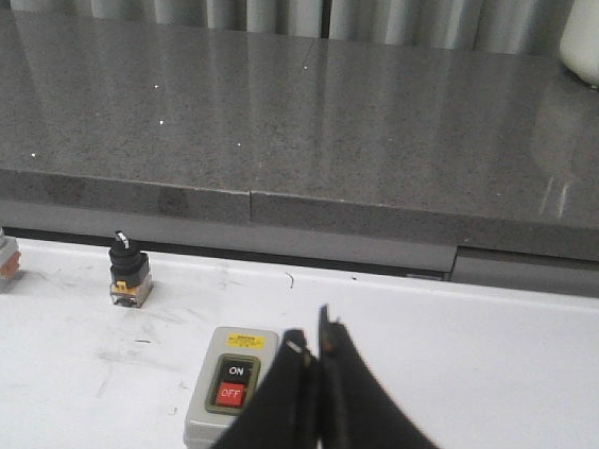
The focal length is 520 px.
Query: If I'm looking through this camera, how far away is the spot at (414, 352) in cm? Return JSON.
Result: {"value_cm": 48.9}
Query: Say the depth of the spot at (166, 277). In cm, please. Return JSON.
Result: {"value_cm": 56.1}
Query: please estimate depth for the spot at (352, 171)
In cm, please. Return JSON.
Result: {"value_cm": 58.2}
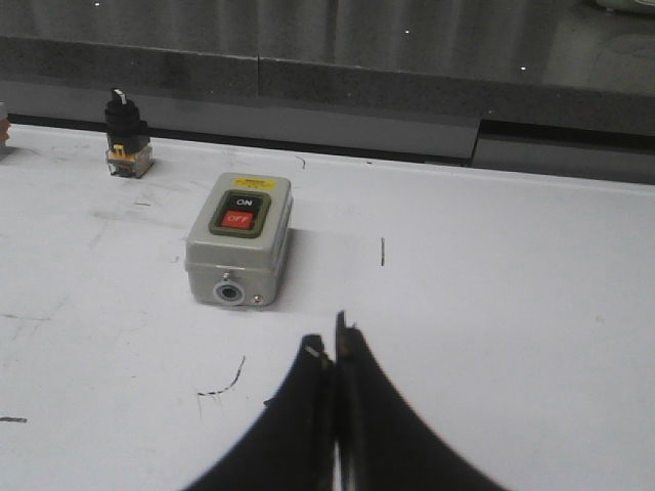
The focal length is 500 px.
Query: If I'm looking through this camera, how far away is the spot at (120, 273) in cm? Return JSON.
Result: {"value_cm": 35.6}
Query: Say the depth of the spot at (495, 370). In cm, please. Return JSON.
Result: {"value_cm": 30.6}
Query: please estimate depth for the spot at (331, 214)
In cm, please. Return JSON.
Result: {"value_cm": 44.0}
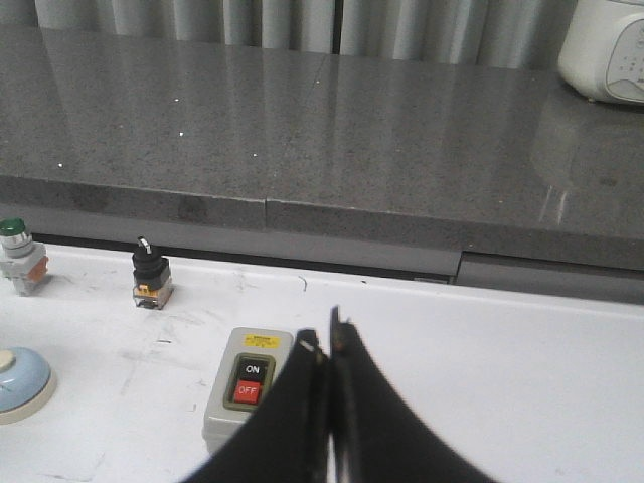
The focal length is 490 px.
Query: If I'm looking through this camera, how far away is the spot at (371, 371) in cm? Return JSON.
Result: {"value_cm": 8.9}
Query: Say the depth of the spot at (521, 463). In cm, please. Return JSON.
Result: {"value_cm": 39.9}
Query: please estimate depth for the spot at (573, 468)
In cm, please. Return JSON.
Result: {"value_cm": 39.8}
